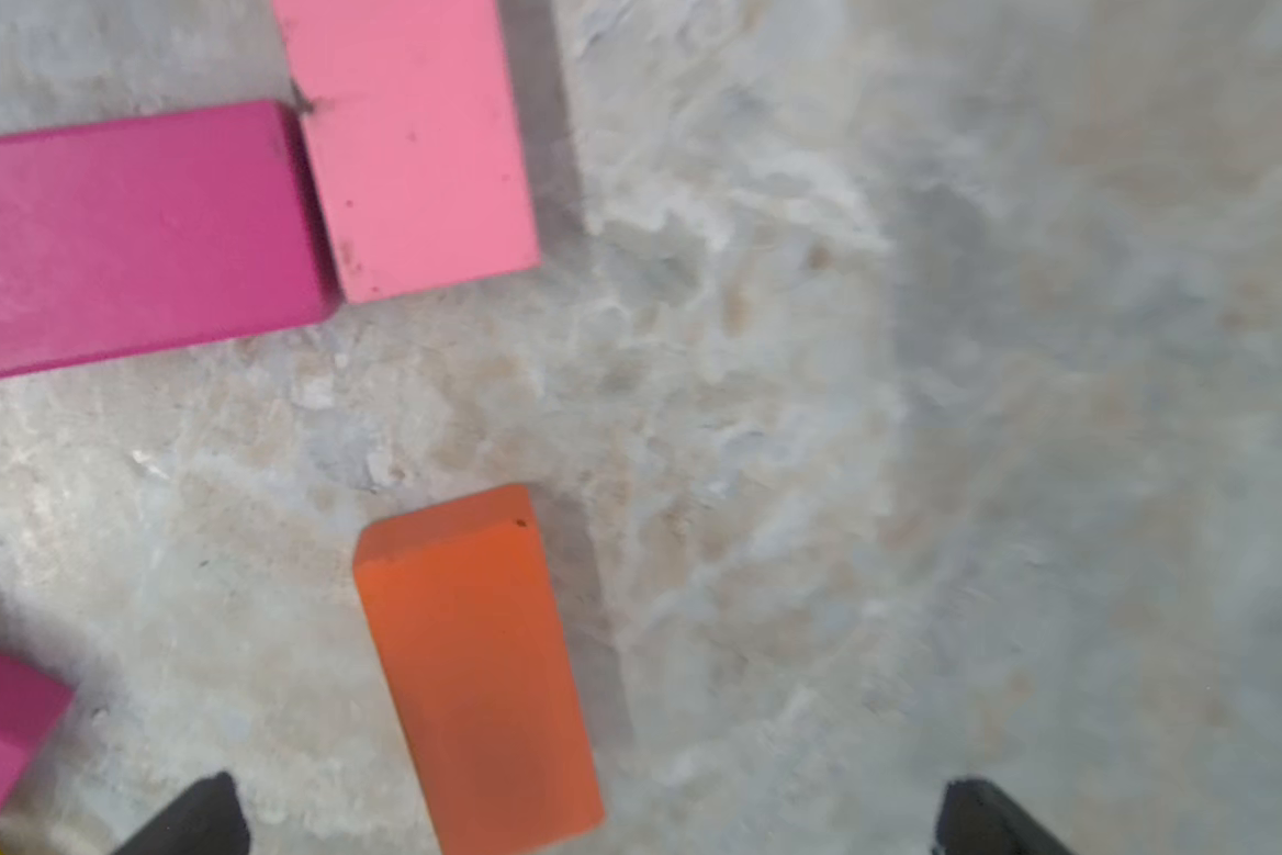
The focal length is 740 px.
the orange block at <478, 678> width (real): 3.0 centimeters
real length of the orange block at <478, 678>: 6.2 centimeters
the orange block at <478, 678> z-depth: 12.2 centimeters
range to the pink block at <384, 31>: 9.5 centimeters
